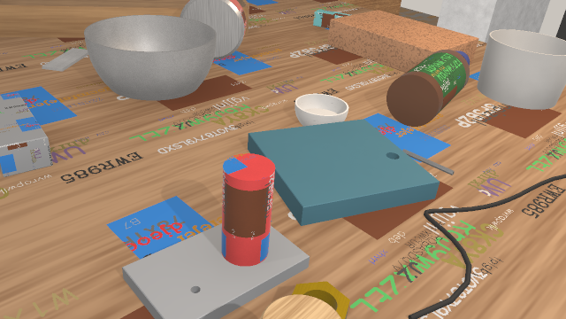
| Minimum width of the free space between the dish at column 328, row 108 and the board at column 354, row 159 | 0.8 centimeters |
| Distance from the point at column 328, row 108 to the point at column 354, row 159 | 12.6 centimeters |
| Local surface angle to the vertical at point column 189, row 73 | 15 deg |
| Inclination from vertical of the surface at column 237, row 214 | 0 deg |
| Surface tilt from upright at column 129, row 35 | 11 deg |
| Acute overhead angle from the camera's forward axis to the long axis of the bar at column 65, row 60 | 5 deg |
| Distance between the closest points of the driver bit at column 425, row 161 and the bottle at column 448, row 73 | 5.9 centimeters |
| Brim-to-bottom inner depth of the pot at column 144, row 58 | 5.7 centimeters |
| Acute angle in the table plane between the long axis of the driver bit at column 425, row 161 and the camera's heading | 50 deg |
